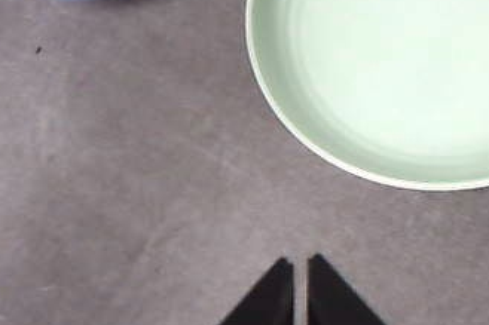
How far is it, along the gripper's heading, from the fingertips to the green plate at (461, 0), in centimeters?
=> 23.4 cm
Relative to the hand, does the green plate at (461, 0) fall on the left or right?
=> right
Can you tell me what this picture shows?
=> A pale green round dish sits partly in view on a mottled grey-brown surface, with dark gripper tips at the bottom edge.
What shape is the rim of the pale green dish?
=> The rim looks round, though only part of it is in view.
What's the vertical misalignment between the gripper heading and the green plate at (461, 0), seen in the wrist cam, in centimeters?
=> up: 0.5 cm
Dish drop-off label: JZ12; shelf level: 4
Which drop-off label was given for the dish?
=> The drop-off label for the dish is JZ12.
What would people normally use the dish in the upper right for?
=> Serving or holding food
